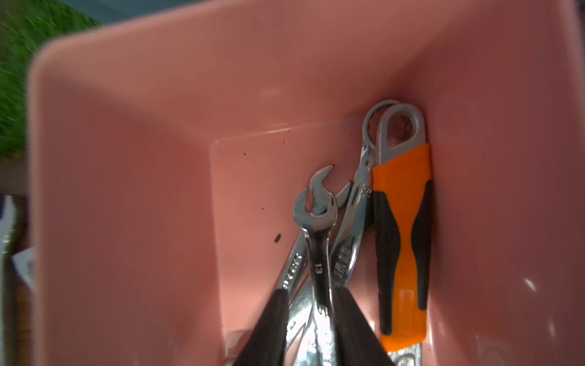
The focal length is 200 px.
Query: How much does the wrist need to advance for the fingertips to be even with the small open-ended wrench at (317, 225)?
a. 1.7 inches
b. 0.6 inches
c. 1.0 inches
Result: a.
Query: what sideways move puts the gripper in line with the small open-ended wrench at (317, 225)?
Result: 0.5 inches right.
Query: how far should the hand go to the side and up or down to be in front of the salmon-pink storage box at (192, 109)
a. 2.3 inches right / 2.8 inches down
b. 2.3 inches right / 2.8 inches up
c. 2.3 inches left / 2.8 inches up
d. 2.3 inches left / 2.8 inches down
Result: c.
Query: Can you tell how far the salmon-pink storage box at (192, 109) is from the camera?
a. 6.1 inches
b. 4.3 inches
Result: b.
